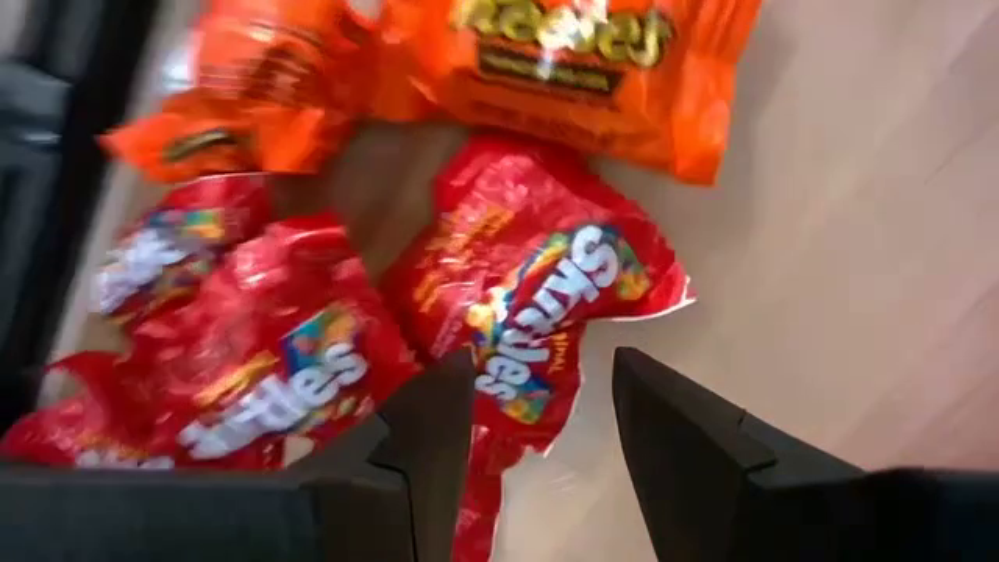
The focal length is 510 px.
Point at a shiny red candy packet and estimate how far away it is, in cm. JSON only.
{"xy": [213, 213], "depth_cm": 12.1}
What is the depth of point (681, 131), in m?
0.109
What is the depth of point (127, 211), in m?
0.152
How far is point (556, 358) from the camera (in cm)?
12.0
